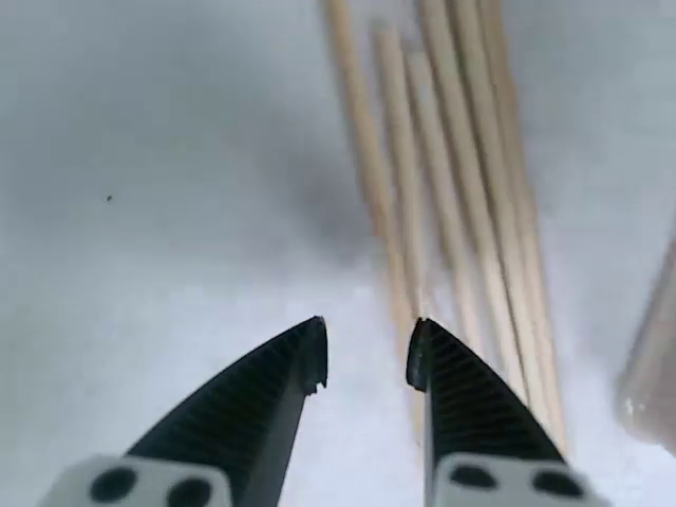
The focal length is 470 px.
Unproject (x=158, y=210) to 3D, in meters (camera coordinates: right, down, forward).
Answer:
(-0.052, -0.012, 0.131)

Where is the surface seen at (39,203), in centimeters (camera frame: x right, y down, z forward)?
(-8.1, -1.3, 12.5)

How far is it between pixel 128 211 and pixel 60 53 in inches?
1.63

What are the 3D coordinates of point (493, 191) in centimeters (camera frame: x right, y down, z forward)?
(4.4, -1.9, 14.5)

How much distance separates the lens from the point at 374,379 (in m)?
0.158

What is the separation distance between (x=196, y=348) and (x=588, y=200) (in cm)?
13.1

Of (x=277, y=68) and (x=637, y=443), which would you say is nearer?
(x=277, y=68)

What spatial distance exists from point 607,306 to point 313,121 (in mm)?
118

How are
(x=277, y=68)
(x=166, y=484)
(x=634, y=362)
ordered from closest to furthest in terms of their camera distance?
(x=166, y=484) < (x=277, y=68) < (x=634, y=362)

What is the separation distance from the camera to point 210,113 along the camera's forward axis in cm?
12.6

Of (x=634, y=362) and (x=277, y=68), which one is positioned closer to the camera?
(x=277, y=68)

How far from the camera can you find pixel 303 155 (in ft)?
0.437

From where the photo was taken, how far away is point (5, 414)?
0.138 metres

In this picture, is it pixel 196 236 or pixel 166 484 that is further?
pixel 196 236

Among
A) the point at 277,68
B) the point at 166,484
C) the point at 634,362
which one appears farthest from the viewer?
the point at 634,362

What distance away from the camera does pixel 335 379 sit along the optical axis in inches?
6.12

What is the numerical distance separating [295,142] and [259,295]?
0.152 ft

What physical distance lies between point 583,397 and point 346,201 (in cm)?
11.4

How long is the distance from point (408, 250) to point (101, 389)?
0.101m

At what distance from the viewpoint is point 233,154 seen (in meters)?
0.130

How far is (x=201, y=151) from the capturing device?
129mm

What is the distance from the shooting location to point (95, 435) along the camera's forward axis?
0.147m

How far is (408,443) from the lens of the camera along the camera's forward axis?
0.167 meters
